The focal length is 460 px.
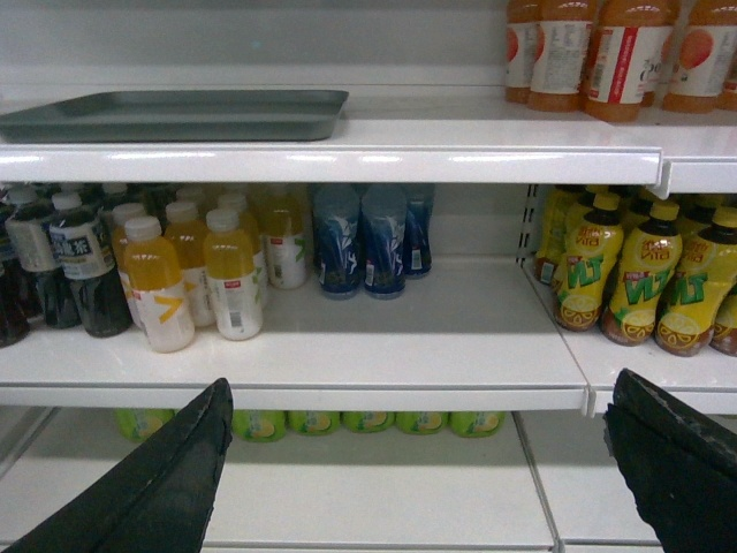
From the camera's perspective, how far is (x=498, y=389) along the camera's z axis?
0.580m

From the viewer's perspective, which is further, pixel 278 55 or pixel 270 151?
pixel 278 55

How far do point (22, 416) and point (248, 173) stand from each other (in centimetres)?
81.2

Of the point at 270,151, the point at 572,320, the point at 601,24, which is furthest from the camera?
the point at 572,320

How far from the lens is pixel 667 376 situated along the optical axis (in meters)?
0.597

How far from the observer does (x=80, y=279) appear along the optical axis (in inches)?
24.33

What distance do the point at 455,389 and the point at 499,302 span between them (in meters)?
0.228

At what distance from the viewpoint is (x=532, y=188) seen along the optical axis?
2.650ft

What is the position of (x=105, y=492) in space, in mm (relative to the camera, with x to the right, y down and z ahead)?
(-40, 31, 67)

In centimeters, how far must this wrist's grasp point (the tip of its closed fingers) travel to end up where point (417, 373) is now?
51.1

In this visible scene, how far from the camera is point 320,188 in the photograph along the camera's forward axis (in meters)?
0.707

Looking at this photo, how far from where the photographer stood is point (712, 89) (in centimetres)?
60.9

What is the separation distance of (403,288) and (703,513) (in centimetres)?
69.9

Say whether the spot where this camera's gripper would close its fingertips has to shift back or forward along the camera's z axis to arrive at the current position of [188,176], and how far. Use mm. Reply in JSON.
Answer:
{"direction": "forward", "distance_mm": 331}

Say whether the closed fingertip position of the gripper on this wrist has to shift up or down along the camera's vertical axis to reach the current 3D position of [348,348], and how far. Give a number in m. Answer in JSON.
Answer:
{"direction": "down", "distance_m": 0.066}

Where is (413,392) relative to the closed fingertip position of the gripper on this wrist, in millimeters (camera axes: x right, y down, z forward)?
(39, 113, 478)

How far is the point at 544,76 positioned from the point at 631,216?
21.7 cm

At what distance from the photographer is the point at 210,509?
8.8 centimetres

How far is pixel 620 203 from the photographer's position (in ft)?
2.053

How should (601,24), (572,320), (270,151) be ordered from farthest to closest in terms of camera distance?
(572,320) → (601,24) → (270,151)

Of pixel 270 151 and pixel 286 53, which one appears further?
pixel 286 53

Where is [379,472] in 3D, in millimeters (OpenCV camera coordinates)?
(6, 318, 773)

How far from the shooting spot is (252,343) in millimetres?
654

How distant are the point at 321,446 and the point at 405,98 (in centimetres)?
60.4

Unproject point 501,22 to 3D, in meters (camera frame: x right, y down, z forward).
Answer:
(0.186, -0.391, 0.679)

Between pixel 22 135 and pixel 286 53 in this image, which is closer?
pixel 22 135

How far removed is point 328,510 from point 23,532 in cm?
45.4
